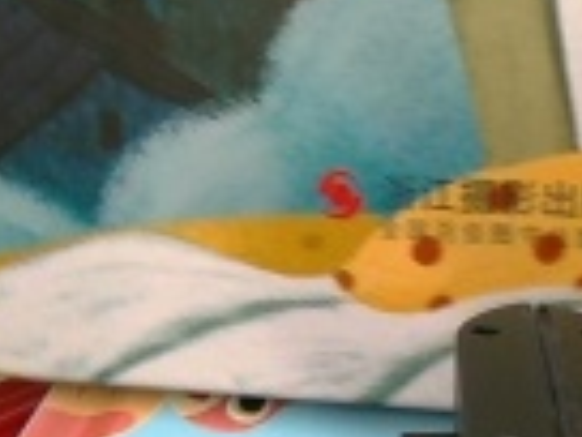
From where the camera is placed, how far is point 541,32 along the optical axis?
0.339ft

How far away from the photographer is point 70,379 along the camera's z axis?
0.125 m

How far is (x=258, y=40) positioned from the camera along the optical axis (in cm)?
11.4

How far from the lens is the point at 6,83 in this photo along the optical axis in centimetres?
12.4

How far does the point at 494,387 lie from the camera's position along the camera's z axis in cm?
7.8

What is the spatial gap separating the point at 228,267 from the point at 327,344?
0.051 feet

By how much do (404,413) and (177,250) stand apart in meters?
0.035

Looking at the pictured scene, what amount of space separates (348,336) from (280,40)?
36 millimetres

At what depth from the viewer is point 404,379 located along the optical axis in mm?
112

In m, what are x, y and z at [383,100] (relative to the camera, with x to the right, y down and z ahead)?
(0.011, -0.014, 0.110)

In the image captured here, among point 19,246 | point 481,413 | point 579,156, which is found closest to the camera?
point 481,413

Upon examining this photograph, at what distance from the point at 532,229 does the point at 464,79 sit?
1.9 cm

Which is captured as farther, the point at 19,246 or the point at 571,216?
the point at 19,246

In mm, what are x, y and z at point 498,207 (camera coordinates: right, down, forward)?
(24, -1, 107)

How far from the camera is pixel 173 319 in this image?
120 mm

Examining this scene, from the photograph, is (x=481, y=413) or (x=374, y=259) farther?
(x=374, y=259)

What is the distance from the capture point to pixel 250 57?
11.4cm

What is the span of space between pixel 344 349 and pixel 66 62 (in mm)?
49

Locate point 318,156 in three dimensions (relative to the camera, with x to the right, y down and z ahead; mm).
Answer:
(4, -7, 113)

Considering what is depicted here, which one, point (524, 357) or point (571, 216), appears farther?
point (571, 216)

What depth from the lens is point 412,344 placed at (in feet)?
0.367

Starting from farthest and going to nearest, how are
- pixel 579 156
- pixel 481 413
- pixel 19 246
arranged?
pixel 19 246, pixel 579 156, pixel 481 413
